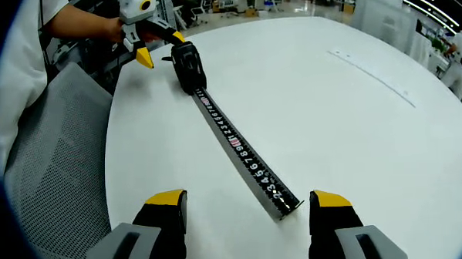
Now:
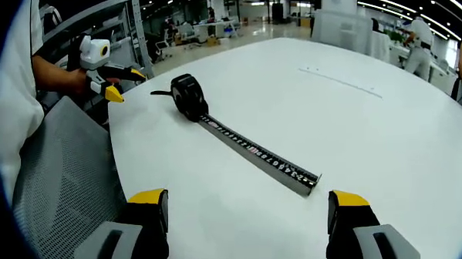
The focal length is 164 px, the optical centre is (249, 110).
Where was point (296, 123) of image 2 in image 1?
[302, 118]
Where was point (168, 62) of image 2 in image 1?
[203, 28]
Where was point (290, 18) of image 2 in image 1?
[334, 1]
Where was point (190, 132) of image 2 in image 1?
[181, 105]
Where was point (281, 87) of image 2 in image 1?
[300, 69]
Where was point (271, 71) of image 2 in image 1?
[295, 49]
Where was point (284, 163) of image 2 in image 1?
[264, 168]
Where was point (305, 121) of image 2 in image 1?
[314, 117]
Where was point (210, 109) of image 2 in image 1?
[210, 82]
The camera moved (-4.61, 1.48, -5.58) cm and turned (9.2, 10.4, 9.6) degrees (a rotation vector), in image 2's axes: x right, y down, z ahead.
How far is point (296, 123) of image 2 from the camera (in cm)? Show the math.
Same point in image 1: (302, 118)
Lens distortion: small
Without the rotation = (302, 118) rotated by (-9.2, -10.4, -9.6) degrees = (274, 138)
Disparity in x = 274 - 296 = -22 px
Pixels from centre = 274 - 249 = 25 px
Depth = (focal length * move right - pixels from centre * move ahead) / disparity = (164 * (-4.61) - 25 * (-5.58)) / (-22) = (-756.04 - (-139.5)) / (-22) = -616.54 / (-22) = 28.0 cm
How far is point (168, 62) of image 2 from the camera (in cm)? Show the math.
Same point in image 1: (203, 28)
Lens distortion: too large to triangulate
Depth ≈ 330.5 cm
